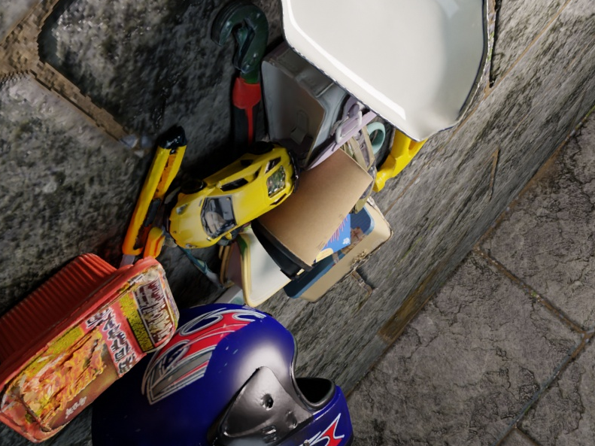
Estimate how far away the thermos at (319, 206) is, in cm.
76.7
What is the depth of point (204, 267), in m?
0.82
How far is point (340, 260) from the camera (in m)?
0.95
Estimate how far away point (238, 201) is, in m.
0.66
